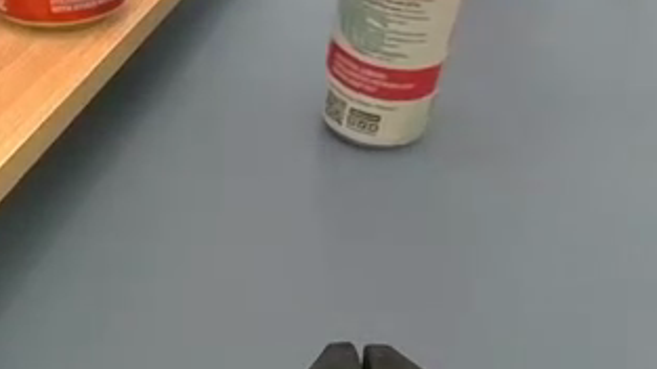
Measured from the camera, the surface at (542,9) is 522 mm away.
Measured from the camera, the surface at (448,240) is 301 mm away.
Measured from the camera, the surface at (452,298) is 272 mm away.
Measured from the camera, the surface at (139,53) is 417 mm away.
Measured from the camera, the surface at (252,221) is 300 mm away.
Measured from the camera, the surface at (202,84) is 393 mm away.
